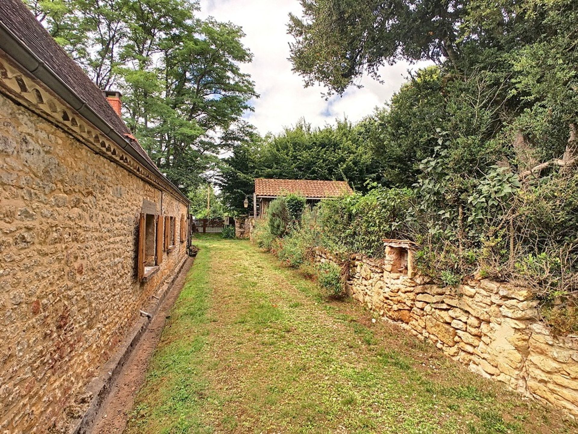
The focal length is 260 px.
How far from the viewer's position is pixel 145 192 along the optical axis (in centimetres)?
562

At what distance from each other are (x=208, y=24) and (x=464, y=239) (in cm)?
2438

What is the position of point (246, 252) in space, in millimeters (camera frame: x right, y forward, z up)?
(-2210, 13727, -1872)

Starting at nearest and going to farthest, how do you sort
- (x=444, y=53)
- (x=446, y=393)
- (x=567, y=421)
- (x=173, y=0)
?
(x=567, y=421)
(x=446, y=393)
(x=444, y=53)
(x=173, y=0)

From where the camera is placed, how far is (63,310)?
2.50 m

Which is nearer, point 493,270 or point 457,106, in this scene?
point 493,270

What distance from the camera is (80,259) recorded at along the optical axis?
2.84 meters

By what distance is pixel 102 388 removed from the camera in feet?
9.82

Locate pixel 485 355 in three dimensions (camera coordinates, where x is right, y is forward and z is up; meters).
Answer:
(2.42, 3.24, -1.72)

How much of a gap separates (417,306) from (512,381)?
1.47 meters

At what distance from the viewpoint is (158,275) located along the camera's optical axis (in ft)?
22.5

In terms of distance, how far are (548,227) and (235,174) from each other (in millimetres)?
22933

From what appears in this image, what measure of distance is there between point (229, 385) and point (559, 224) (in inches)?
173

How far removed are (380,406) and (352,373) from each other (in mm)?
619

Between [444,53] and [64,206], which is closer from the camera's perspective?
[64,206]

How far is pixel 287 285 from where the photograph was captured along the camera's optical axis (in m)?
7.66

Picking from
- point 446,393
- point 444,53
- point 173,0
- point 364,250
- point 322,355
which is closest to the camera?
point 446,393

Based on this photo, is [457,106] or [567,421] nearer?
[567,421]

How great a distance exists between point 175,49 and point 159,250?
2010cm

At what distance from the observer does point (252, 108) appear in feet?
77.5

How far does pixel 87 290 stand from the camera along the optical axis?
2.97 metres

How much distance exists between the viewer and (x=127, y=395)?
3.25 m

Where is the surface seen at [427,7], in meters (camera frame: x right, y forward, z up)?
(4.20, 7.98, 6.39)
